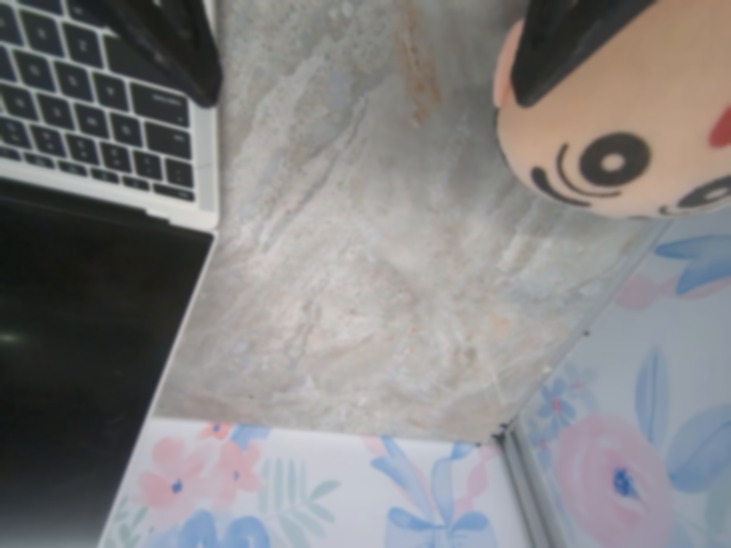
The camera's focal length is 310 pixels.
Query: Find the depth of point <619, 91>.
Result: About 11.2 cm from the camera.
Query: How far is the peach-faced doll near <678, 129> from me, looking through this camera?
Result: It's 10.9 cm away.
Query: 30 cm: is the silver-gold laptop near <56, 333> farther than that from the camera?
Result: Nope.
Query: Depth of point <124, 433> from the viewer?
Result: It's about 16.2 cm away.
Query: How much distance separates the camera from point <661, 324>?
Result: Depth: 29.1 cm.
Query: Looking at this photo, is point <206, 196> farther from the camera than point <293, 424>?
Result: Nope.
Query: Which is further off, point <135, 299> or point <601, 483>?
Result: Point <601, 483> is the more distant one.
